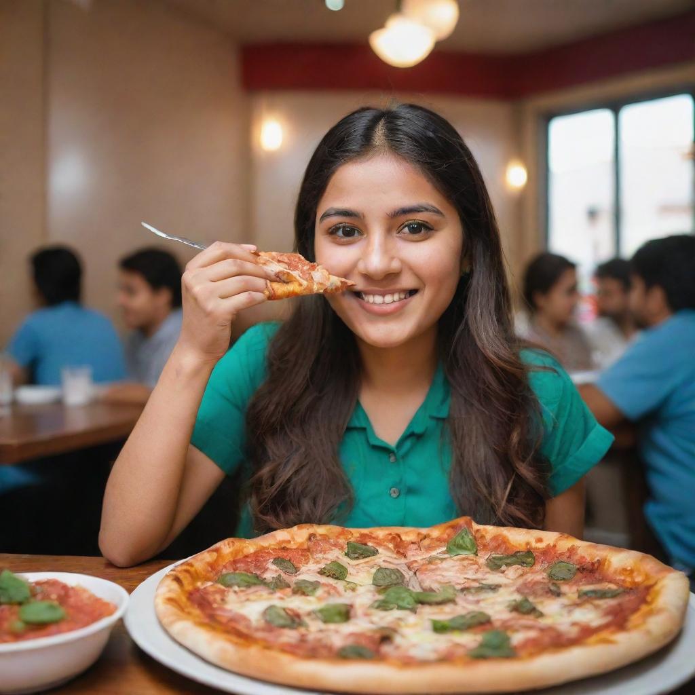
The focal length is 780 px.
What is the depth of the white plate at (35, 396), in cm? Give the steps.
Edges: (14, 395), (62, 395)
True size ~ 26.4 cm
Size in the image = 62 - 14 = 48 px
Distance = focal length * true size / size in the image = 780 * 26.4 / 48 = 429.0 cm
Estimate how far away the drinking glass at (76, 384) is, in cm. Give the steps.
Edges: (78, 366), (78, 406)
True size ~ 21.6 cm
Size in the image = 406 - 366 = 40 px
Distance = focal length * true size / size in the image = 780 * 21.6 / 40 = 421.2 cm
